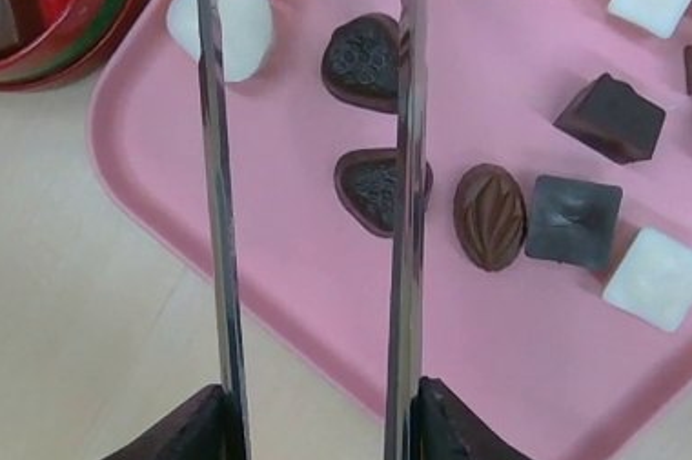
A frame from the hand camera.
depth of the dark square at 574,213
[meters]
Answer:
About 0.22 m.
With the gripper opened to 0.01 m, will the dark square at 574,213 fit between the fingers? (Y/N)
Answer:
N.
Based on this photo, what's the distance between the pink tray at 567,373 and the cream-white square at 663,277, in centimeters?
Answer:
About 5 cm.
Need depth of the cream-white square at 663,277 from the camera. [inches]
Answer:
About 9 in.
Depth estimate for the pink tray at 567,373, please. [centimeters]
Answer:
About 25 cm.
